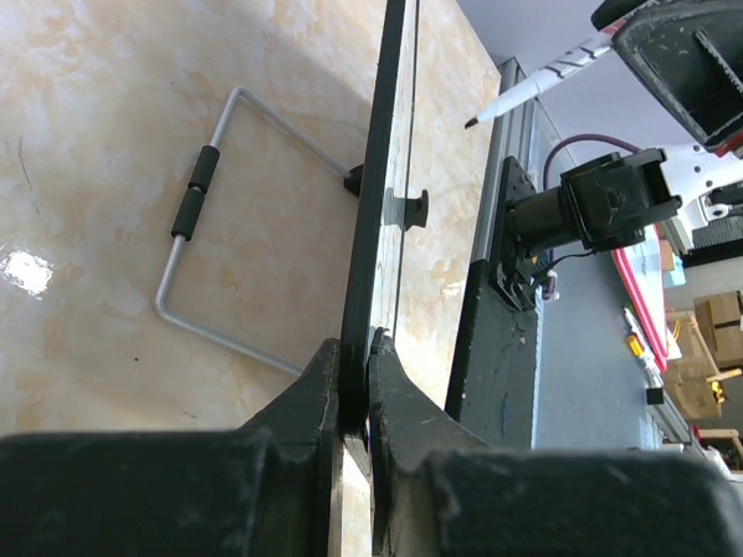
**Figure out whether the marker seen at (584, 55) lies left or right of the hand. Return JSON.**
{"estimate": "right"}

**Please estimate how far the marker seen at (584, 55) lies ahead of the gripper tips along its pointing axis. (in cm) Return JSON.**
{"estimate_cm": 13.0}

